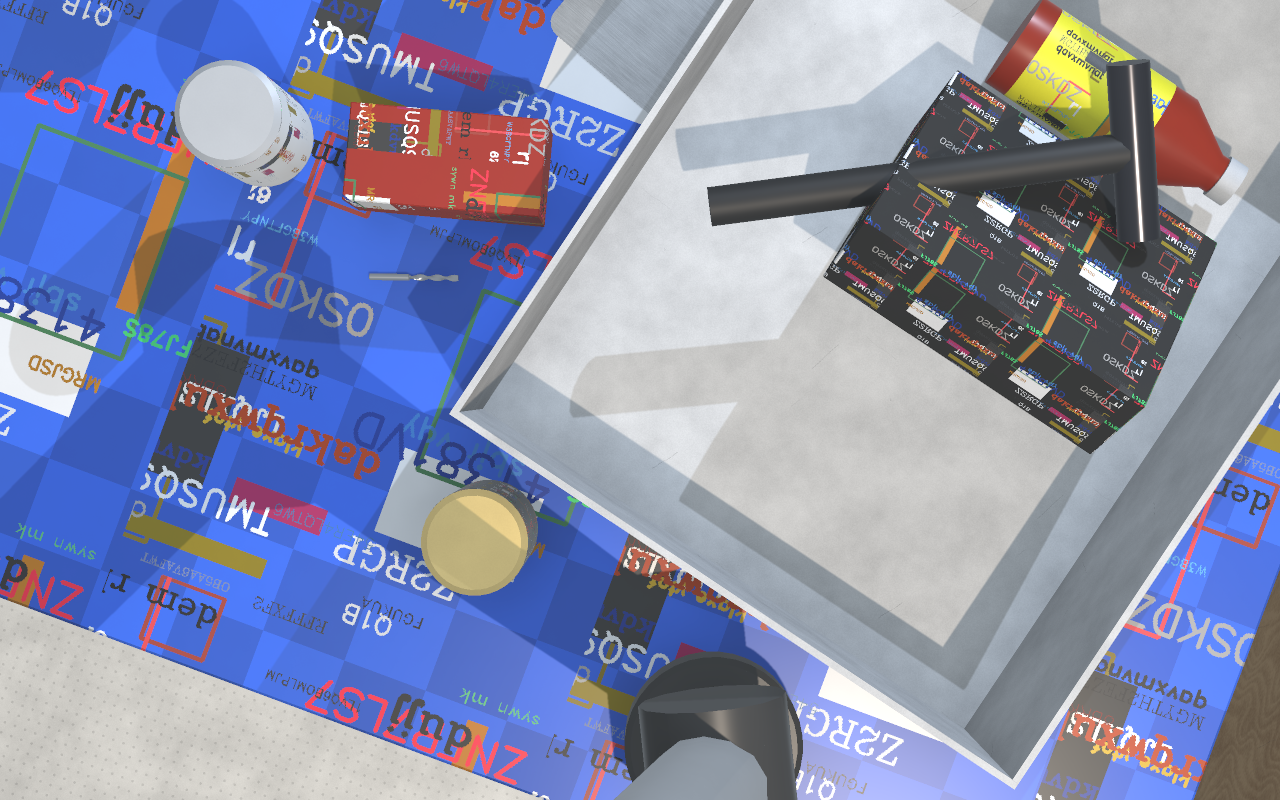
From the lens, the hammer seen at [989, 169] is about 1.2 m away.
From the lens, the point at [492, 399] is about 1.3 m away.
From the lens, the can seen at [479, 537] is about 1.2 m away.
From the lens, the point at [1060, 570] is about 1.3 m away.
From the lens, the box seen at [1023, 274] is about 1.2 m away.
